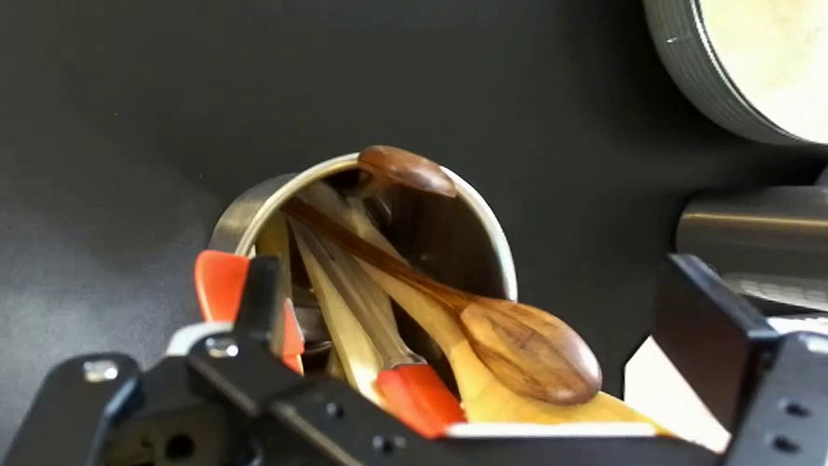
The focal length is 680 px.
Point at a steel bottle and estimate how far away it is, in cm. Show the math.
Position in the image: (817, 249)
Endpoints: (806, 306), (808, 186)
Size in the image = √((808 - 806)² + (306 - 186)²) = 120 px
Actual size ≈ 8.4 cm
Depth = focal length · actual size / size in the image = 680 · 8.4 / 120 = 47.6 cm
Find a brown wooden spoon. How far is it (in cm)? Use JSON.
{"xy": [534, 351], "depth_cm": 30.6}
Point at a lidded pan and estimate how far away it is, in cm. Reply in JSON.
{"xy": [780, 12], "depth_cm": 51.1}
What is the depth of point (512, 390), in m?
0.310
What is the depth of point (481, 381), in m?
0.317
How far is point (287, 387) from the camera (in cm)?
10.0
